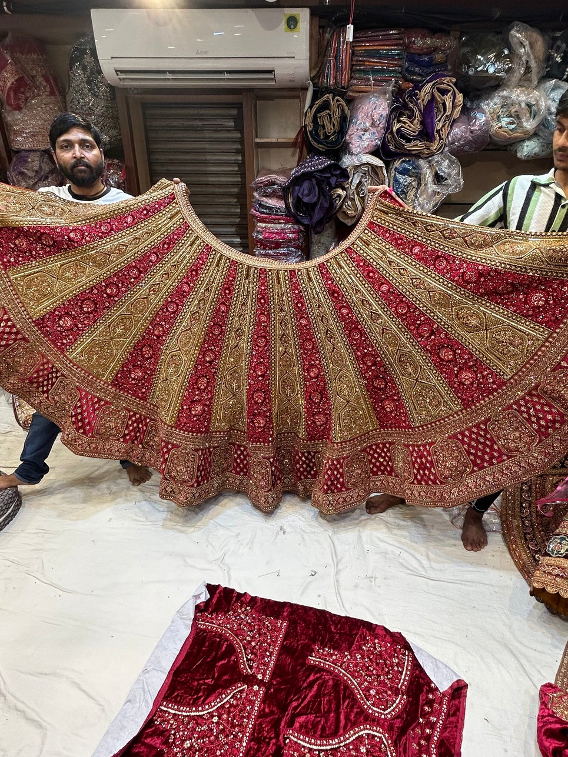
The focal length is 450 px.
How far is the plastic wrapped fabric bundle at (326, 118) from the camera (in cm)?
270.1
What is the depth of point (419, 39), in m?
2.625
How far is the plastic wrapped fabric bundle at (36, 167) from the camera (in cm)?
303.1
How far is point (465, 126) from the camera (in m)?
2.662
